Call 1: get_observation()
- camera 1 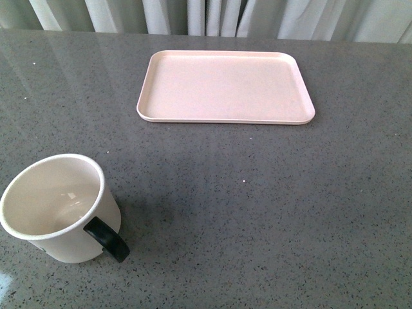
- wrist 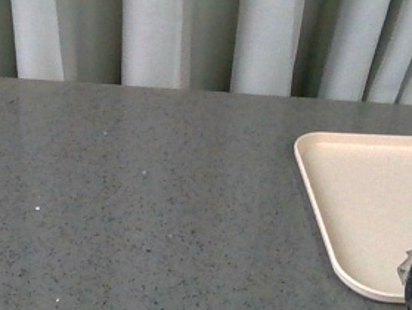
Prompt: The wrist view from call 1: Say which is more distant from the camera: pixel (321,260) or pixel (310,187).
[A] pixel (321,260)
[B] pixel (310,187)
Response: B

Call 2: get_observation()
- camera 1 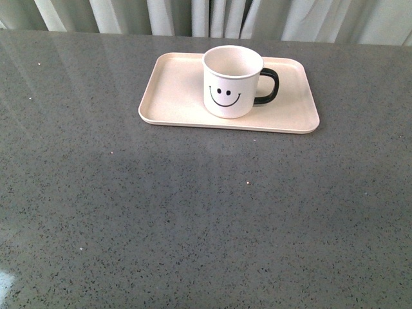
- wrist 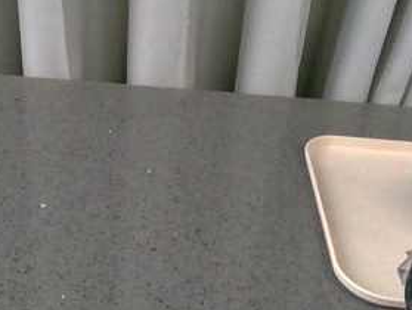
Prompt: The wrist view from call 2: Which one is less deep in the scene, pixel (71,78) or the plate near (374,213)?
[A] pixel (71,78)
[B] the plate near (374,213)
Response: B

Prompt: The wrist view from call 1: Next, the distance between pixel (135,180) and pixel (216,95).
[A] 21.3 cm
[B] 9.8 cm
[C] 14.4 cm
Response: A

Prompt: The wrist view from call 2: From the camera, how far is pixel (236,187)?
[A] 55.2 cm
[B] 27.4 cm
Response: A

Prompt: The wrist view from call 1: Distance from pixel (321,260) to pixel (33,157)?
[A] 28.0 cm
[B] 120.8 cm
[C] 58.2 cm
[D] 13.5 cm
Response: A

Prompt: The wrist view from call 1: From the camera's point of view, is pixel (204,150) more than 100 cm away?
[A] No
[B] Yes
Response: A

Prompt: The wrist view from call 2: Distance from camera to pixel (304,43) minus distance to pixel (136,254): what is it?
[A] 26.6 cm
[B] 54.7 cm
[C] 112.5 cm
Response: A

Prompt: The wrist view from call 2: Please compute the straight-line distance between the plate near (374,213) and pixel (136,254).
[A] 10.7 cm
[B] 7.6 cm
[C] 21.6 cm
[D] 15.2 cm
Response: C

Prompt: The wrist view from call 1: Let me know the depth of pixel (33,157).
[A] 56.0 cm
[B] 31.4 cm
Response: A

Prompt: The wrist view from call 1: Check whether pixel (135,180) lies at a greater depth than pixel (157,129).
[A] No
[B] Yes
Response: A

